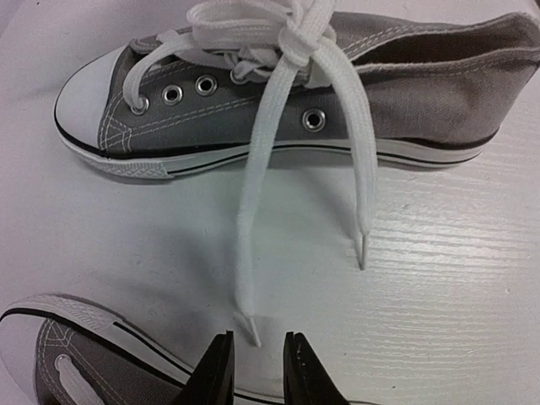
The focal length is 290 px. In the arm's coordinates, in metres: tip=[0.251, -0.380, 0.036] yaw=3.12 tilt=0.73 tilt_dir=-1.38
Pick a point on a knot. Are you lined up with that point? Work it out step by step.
Knot: pixel (297, 46)
Where the gripper would land, going straight down: (277, 325)
Offset right in the picture ~ 0.017 m
Offset up in the picture ~ 0.090 m
Picture right, in the arm's axes = (cos(yaw), sin(yaw)) = (cos(3.12), sin(3.12)) = (-1.000, 0.022)
Picture up, in the arm's axes = (-sin(yaw), cos(yaw)) = (-0.022, -1.000)
Move = offset right * picture right + offset up * picture up = 0.017 * (-1.000, 0.022) + 0.090 * (-0.022, -1.000) = (-0.019, -0.090) m
Goal = tip + move = (0.251, -0.380) + (-0.019, -0.090) = (0.232, -0.470) m
Distance to move = sqrt((-0.019)**2 + (-0.090)**2) = 0.092 m
Lined up (within 0.02 m)? 0.092 >= 0.02, so no
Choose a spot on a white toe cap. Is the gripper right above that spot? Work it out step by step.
White toe cap: pixel (81, 103)
Where the gripper would land, going straight down: (277, 325)
Offset right in the picture ~ -0.097 m
Offset up in the picture ~ 0.107 m
Picture right, in the arm's axes = (cos(yaw), sin(yaw)) = (cos(3.12), sin(3.12)) = (-1.000, 0.022)
Picture up, in the arm's axes = (-sin(yaw), cos(yaw)) = (-0.022, -1.000)
Move = offset right * picture right + offset up * picture up = -0.097 * (-1.000, 0.022) + 0.107 * (-0.022, -1.000) = (0.095, -0.109) m
Goal = tip + move = (0.251, -0.380) + (0.095, -0.109) = (0.346, -0.489) m
Distance to move = sqrt(0.095**2 + (-0.109)**2) = 0.145 m
Lined up (within 0.02 m)? 0.145 >= 0.02, so no
